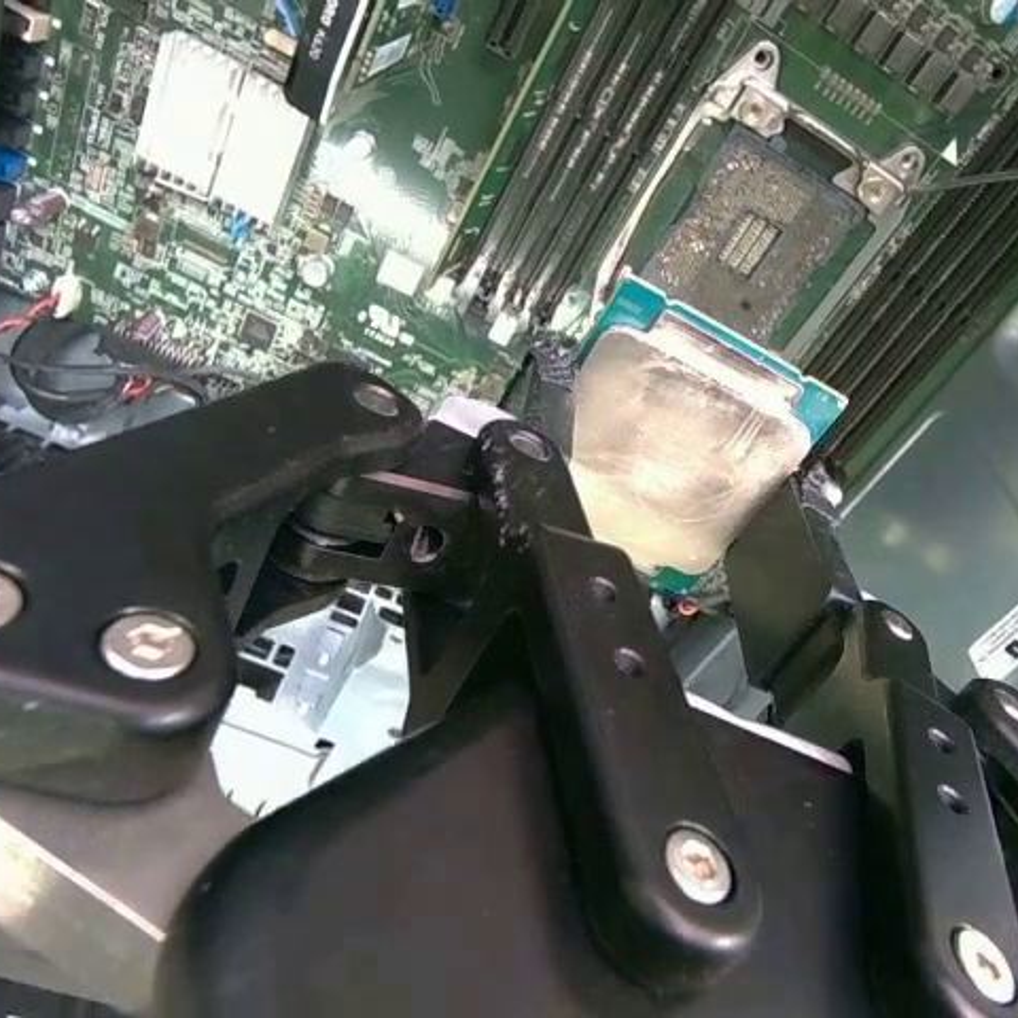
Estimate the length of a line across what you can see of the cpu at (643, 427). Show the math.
Physical span: about 4.0 cm
Edge pixels: (574, 385), (762, 499)
Span in pixels = sqrt((762 - 574)^2 + (499 - 385)^2) = 220 px
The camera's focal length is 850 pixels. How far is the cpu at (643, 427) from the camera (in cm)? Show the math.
Depth = focal length * physical span / span in pixels = 850 * 4.0 / 220 = 15.5 cm
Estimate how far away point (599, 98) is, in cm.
25.0
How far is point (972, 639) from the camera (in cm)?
24.1
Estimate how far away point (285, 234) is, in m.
0.277
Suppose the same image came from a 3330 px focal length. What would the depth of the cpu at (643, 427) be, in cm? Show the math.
Depth = focal length * physical span / span in pixels = 3330 * 4.0 / 220 = 60.5 cm
